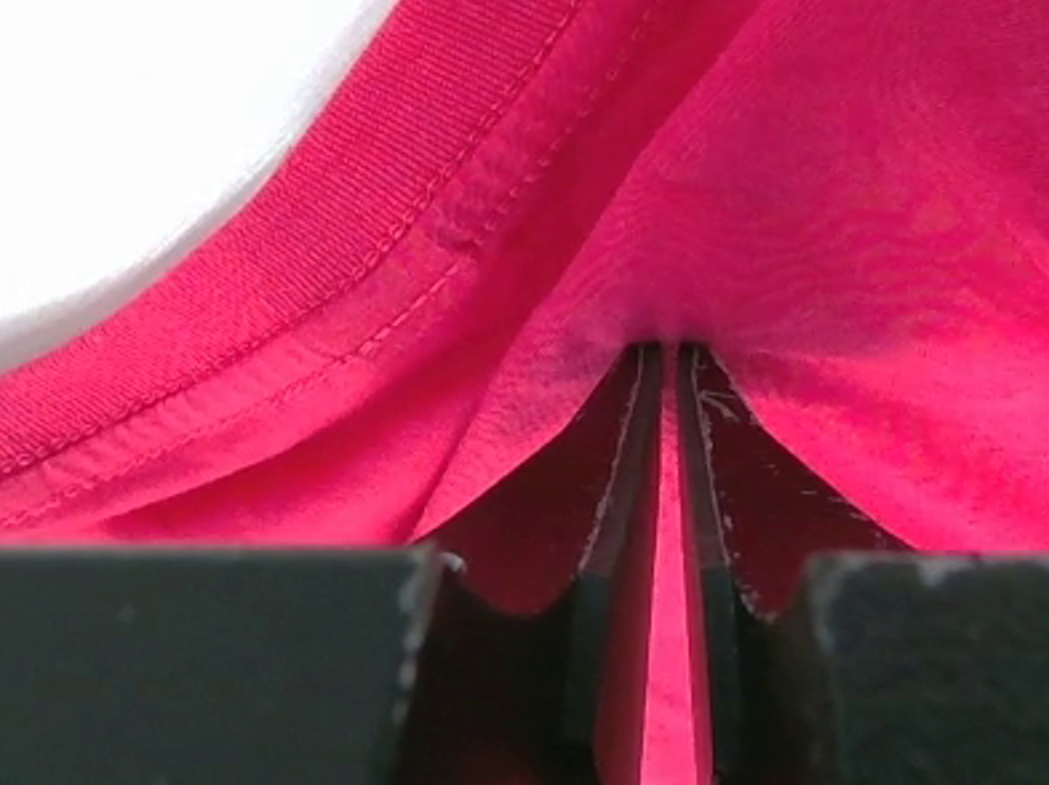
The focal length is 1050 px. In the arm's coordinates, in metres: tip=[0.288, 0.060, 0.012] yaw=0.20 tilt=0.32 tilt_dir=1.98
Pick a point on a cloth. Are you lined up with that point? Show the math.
Cloth: pixel (964, 9)
Spot straight below the gripper: (663, 366)
Error right in the picture ≈ 0.036 m
Error up in the picture ≈ 0.052 m
Picture right, in the arm's axes = (cos(yaw), sin(yaw)) = (cos(0.20), sin(0.20)) = (0.980, 0.199)
Picture up, in the arm's axes = (-sin(yaw), cos(yaw)) = (-0.199, 0.980)
Move = error right × picture right + error up × picture up = 0.036 × (0.980, 0.199) + 0.052 × (-0.199, 0.980) = (0.025, 0.058) m
New position = tip + move = (0.288, 0.060) + (0.025, 0.058) = (0.313, 0.118) m
Distance to move = √(0.025² + 0.058²) = 0.063 m
Lined up (within 0.02 m)? 0.063 ≥ 0.02, so no
